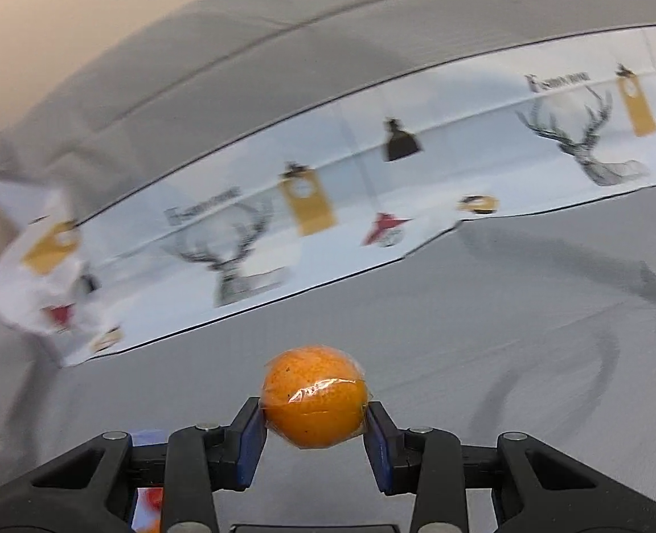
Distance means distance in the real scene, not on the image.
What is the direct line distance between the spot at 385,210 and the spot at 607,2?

I'd say 0.569 meters.

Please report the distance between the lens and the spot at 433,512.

The depth is 0.061 meters.

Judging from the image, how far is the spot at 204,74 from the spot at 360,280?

They're about 0.385 meters apart.

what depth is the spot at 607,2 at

Close to 0.515 meters.

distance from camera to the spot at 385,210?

That's 0.633 meters.

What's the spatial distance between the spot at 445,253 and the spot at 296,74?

About 0.333 meters apart.

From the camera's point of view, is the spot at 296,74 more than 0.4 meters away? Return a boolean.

True

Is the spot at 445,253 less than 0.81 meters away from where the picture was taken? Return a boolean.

True

